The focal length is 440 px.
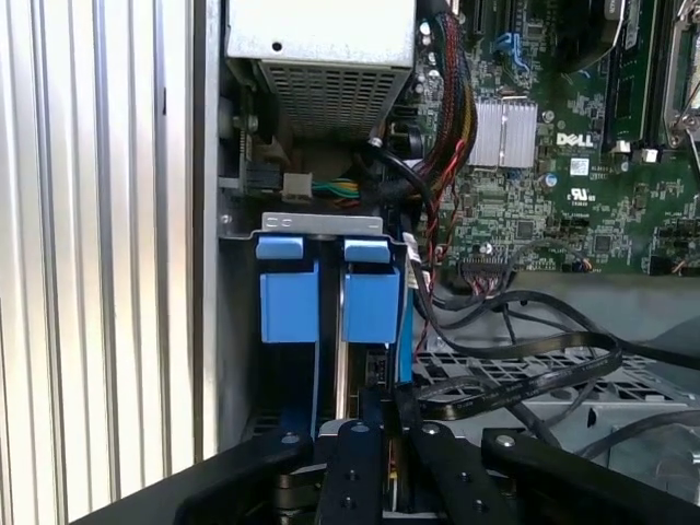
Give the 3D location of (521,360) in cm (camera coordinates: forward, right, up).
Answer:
(30.4, 12.1, -6.5)

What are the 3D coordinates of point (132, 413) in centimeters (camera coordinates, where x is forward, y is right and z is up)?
(31.3, -15.7, -10.6)

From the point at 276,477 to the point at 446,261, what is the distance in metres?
0.231

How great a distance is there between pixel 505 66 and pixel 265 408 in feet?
0.880

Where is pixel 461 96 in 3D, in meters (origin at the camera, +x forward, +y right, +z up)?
(0.222, 0.058, 0.088)

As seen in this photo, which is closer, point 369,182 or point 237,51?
point 237,51

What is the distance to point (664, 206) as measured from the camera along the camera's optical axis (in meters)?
0.310

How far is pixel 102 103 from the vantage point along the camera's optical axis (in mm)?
292

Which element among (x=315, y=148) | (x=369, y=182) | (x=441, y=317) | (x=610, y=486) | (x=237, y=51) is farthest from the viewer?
(x=441, y=317)

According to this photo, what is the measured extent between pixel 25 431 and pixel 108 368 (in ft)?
0.246

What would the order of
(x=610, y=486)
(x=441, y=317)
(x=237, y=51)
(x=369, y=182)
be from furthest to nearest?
(x=441, y=317) → (x=369, y=182) → (x=237, y=51) → (x=610, y=486)

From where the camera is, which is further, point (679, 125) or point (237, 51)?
point (679, 125)

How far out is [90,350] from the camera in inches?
12.06

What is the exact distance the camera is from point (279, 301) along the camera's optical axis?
0.526 ft

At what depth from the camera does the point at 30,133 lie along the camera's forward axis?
0.951 ft

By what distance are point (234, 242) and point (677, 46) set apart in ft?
1.088

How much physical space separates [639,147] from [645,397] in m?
0.163

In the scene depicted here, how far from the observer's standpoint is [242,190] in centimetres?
16.7

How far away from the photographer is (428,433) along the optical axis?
10.6 centimetres

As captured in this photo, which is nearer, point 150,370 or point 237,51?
point 237,51

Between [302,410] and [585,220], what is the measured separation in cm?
23.2

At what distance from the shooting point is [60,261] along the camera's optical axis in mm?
299

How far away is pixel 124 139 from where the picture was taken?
0.296m
